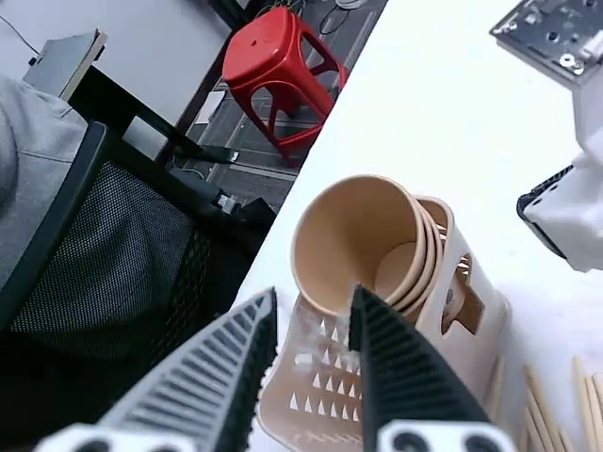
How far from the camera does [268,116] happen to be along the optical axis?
1751 millimetres

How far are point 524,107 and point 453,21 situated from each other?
16.1cm

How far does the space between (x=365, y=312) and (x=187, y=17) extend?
220.2 cm

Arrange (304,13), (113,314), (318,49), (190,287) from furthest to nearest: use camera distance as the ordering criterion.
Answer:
(304,13), (318,49), (190,287), (113,314)

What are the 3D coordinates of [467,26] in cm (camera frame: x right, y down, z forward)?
(18.5, -22.3, 47.8)

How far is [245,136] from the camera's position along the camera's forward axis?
6.034ft

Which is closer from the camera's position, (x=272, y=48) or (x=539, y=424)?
(x=539, y=424)

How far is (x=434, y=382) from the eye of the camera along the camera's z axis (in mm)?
92

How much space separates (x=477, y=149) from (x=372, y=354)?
35.5cm

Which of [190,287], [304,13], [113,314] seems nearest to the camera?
[113,314]

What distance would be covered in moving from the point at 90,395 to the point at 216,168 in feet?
4.322

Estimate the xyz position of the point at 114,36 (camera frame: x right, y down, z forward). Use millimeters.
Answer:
(-797, -804, 1812)

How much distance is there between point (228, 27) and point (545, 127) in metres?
2.075

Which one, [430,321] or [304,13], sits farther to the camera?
[304,13]

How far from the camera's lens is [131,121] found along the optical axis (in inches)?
66.89

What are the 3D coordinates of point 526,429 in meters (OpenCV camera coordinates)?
(0.154, 0.140, 0.293)

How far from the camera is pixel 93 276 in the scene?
58.4 centimetres

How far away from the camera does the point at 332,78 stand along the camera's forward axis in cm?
163.5

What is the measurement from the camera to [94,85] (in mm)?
1565

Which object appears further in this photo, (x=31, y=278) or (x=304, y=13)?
(x=304, y=13)

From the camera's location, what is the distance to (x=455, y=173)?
40.9 centimetres

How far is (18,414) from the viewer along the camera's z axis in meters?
0.573

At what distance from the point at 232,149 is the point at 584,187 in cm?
176.7
